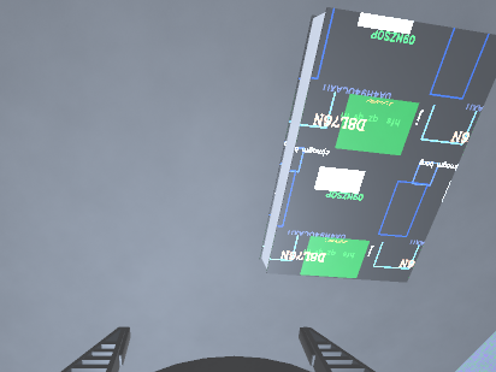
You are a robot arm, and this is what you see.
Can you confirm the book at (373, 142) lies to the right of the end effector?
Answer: yes
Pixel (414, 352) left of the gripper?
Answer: no
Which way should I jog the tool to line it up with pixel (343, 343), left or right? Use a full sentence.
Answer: In the photo, pixel (343, 343) is found to the right of the gripper.
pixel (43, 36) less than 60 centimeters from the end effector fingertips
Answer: yes
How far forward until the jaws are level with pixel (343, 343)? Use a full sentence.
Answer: The forward offset of pixel (343, 343) from the gripper's fingertips along the approach axis is 19 centimeters.
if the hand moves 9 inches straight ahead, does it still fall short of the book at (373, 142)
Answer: no
